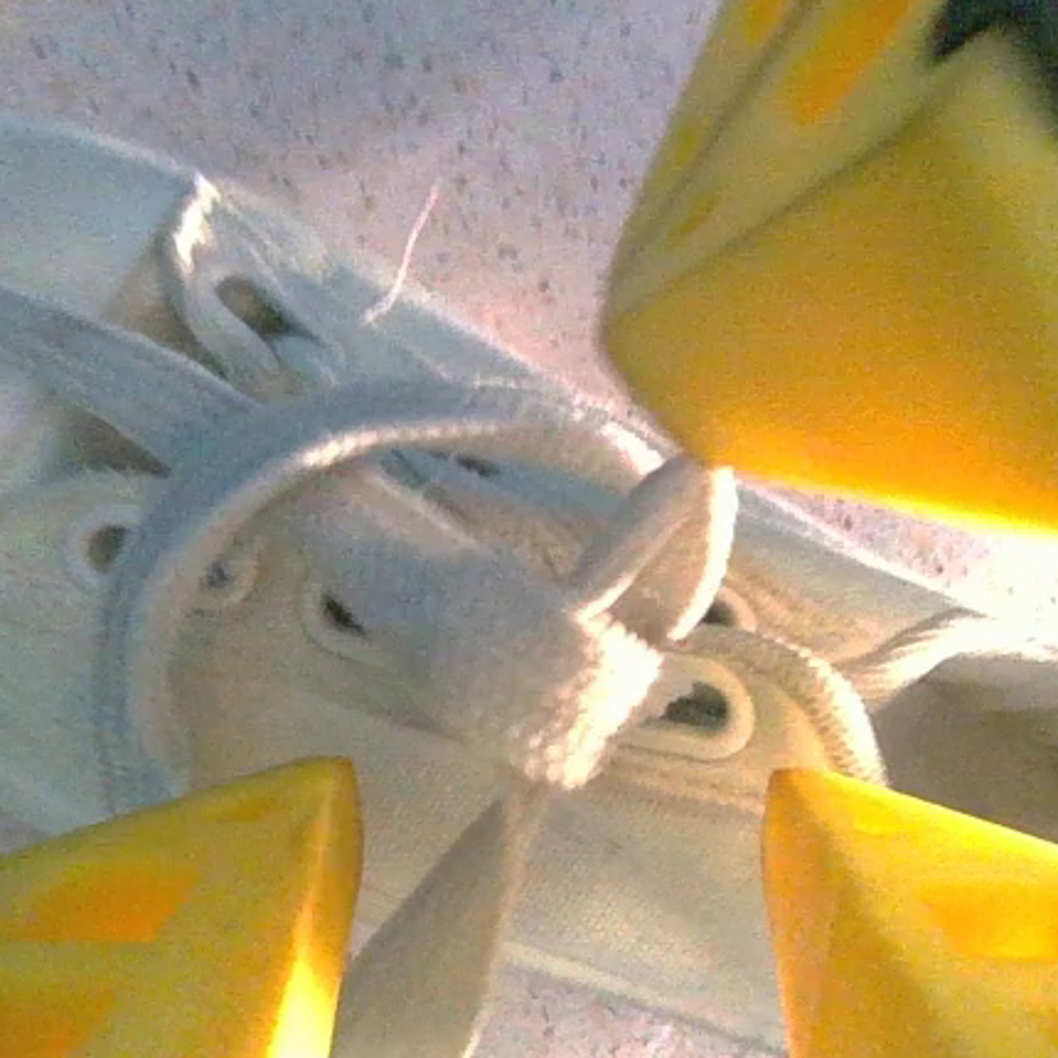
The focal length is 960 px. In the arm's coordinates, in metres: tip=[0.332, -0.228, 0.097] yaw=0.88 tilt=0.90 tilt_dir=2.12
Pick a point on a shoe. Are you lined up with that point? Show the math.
Shoe: pixel (38, 525)
Going straight down, the gripper lands at: (465, 822)
Offset right in the image: about -0.055 m
Offset up in the image: about 0.034 m
Image right, in the arm's axes = (cos(yaw), sin(yaw)) = (cos(0.88), sin(0.88)) = (0.637, 0.771)
Image up, in the arm's axes = (-sin(yaw), cos(yaw)) = (-0.771, 0.637)
Move = offset right * image right + offset up * image up = -0.055 * (0.637, 0.771) + 0.034 * (-0.771, 0.637) = (-0.061, -0.021) m
New position = tip + move = (0.332, -0.228) + (-0.061, -0.021) = (0.271, -0.249) m
Distance to move = sqrt((-0.061)^2 + (-0.021)^2) = 0.065 m
Lined up (within 0.02 m)? 0.065 >= 0.02, so no
